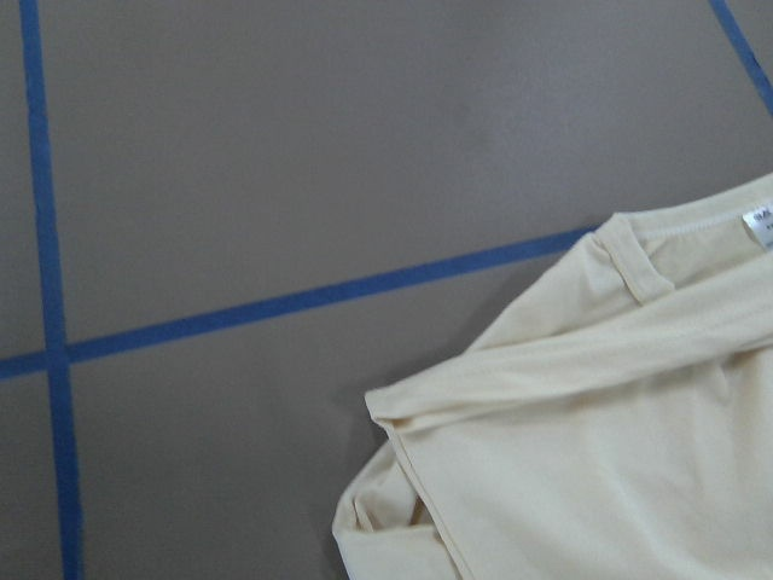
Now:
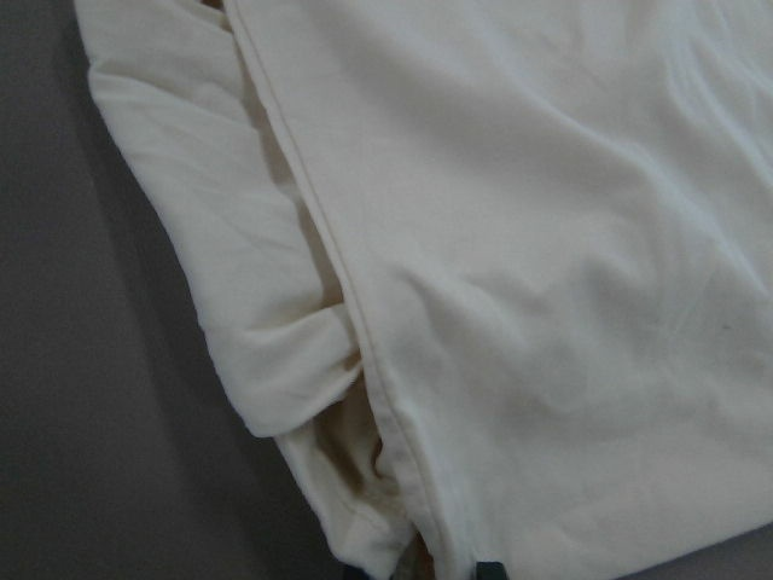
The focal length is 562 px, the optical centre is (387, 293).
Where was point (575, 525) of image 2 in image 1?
out of view
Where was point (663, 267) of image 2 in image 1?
out of view
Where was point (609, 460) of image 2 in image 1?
out of view
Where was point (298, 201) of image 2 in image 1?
out of view
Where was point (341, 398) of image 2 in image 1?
out of view
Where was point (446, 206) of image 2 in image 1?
out of view
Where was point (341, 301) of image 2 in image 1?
out of view
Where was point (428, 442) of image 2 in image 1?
out of view
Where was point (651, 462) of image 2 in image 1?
out of view
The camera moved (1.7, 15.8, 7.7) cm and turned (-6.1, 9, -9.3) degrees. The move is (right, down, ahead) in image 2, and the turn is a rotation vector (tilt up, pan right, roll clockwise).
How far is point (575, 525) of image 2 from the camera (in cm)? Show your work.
In image 1: out of view, so can't triangulate
Depth ≈ 16.8 cm
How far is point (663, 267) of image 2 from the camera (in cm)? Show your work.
In image 1: out of view, so can't triangulate
Depth ≈ 18.0 cm
